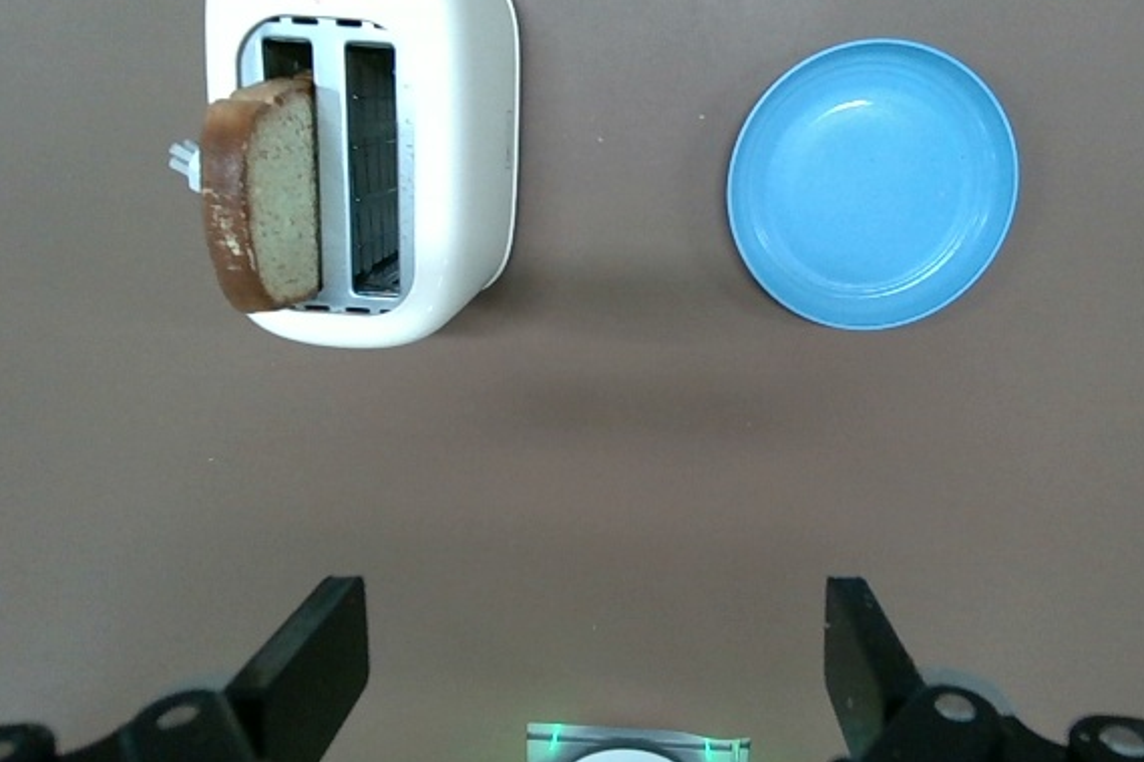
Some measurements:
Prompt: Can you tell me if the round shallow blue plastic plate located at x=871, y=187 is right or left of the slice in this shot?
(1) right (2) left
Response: (1) right

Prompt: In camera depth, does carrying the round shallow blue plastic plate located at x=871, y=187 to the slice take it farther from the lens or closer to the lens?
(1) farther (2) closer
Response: (2) closer

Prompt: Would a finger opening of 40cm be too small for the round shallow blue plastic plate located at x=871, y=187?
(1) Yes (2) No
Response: (2) No

